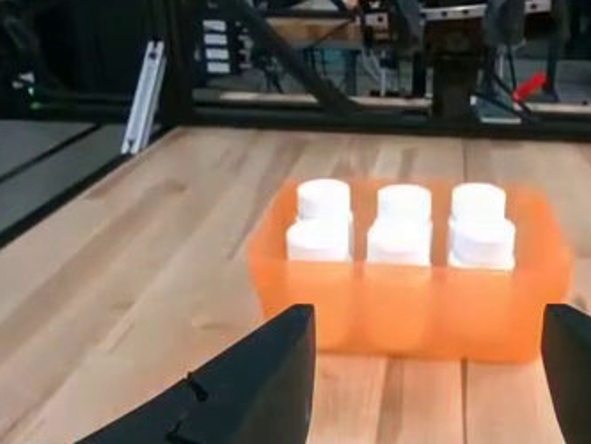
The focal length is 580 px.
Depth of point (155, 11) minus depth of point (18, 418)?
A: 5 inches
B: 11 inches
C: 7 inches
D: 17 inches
D: 17 inches

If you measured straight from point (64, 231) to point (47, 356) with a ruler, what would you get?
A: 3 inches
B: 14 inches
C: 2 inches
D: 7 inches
D: 7 inches

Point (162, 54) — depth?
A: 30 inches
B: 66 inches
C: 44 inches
A: 30 inches

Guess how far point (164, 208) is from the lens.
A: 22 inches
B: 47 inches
A: 22 inches

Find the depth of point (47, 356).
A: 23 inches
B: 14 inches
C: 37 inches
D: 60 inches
B: 14 inches

